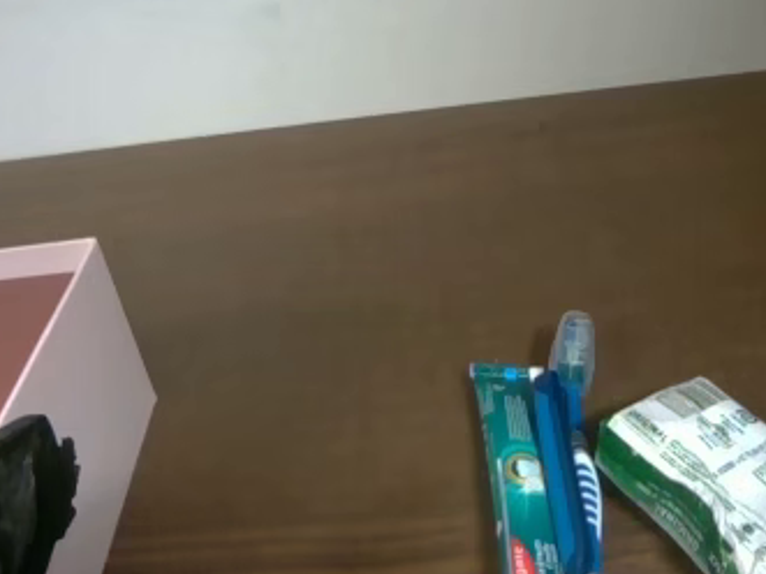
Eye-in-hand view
Operator: Looking at this frame, how far are the fingertips from the teal toothpaste tube in cm?
Robot: Approximately 24.3 cm.
Operator: the 3d offset from hand to the green-and-white packet in hand frame
(Unit: cm)
Robot: 10.3 cm right, 12.4 cm down, 10.8 cm forward.
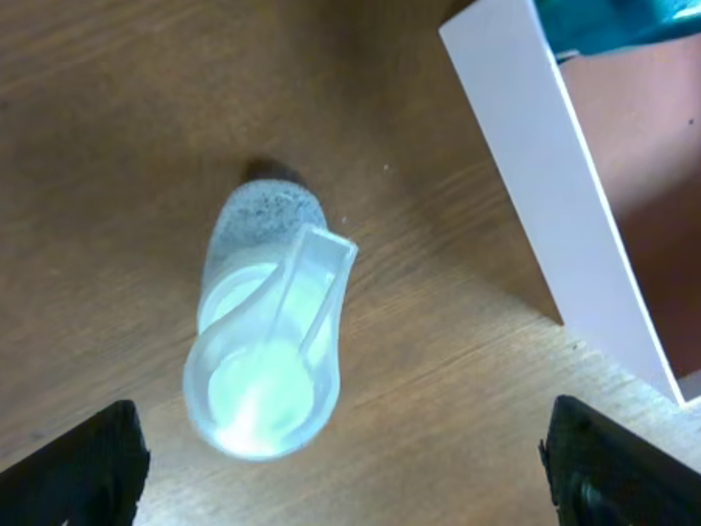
Operator: Looking at this frame, how far are the fingertips from the bottle @ (613,7) in cm?
Robot: Approximately 13.9 cm.
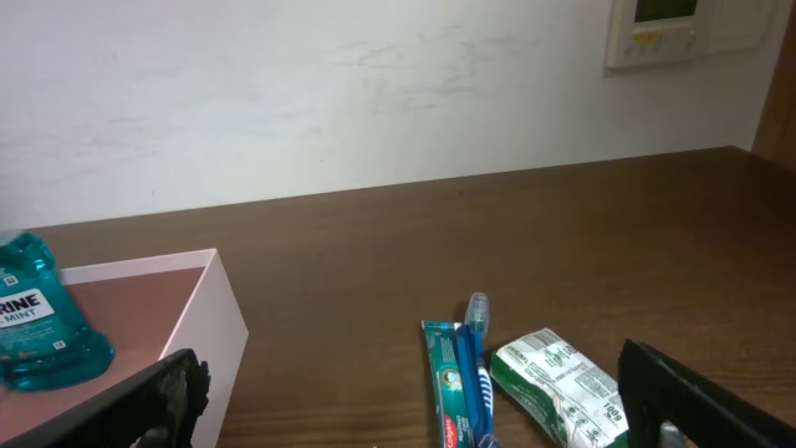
Operator: Looking at this frame, how far are the fingertips from the toothpaste tube @ (440,330) in cm?
Robot: Approximately 24.2 cm.
